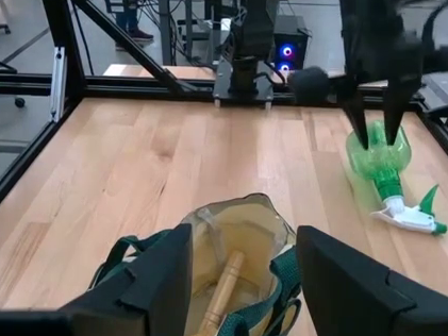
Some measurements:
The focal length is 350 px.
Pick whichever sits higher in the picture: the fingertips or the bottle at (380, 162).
the bottle at (380, 162)
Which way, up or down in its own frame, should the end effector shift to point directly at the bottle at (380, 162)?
down
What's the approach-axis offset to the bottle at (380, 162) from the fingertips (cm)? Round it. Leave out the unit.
38
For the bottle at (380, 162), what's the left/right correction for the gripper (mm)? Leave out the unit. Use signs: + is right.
220
